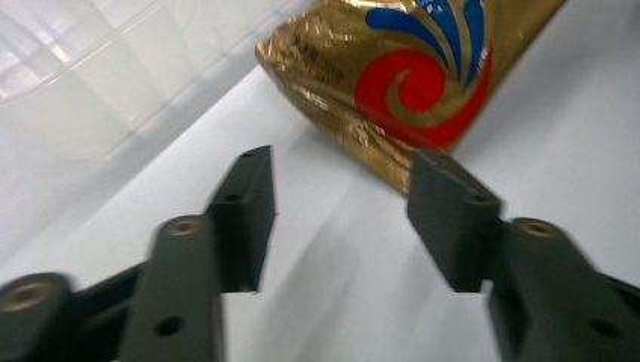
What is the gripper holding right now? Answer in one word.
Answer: Nothing
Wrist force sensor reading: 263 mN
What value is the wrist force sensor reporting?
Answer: The wrist force sensor reads 263 mN.
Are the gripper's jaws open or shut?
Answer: Open
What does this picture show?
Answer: A robot gripper with dark jaws is over a white surface, near a shiny gold packet with a red and blue design and a clear plastic container.
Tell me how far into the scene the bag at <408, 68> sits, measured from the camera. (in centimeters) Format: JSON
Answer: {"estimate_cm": 13.1}
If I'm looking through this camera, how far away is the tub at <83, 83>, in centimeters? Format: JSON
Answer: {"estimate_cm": 14.0}
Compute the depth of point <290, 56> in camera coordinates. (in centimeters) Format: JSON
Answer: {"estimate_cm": 13.5}
